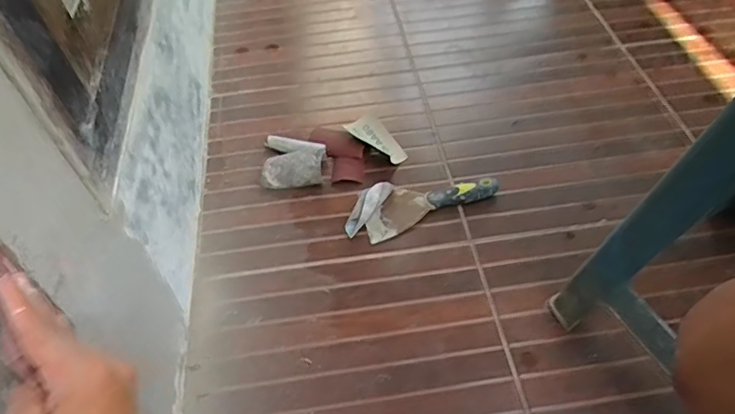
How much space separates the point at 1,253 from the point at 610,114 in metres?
0.881

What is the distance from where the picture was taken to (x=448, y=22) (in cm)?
111.0

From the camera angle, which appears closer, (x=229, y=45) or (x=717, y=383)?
(x=717, y=383)

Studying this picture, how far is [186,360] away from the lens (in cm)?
65.3

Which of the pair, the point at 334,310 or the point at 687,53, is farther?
the point at 687,53

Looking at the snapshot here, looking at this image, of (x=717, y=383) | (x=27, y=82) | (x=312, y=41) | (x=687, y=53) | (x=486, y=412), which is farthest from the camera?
(x=312, y=41)

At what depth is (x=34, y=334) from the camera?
29.0 centimetres

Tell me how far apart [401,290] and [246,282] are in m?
0.210

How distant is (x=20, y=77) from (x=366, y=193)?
0.472 metres

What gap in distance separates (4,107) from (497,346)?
55.8 cm

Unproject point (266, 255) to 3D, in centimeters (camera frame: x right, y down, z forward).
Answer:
(-14.2, 6.8, 76.1)

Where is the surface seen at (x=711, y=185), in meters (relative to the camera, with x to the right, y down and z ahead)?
(0.298, -0.019, 0.469)

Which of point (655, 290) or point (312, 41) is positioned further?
point (312, 41)

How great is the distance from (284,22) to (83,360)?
98.9cm

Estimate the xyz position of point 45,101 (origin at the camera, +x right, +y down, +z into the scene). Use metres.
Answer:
(-0.251, -0.082, 0.422)

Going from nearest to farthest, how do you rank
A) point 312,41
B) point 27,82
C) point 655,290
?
point 27,82
point 655,290
point 312,41

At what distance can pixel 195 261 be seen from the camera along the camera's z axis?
0.747 metres

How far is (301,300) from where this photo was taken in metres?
0.709

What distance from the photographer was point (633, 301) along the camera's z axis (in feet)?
1.774

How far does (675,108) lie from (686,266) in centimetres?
34.8

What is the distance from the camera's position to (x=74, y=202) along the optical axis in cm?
44.8

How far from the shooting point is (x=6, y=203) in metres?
0.359

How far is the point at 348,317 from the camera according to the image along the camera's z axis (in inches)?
27.20
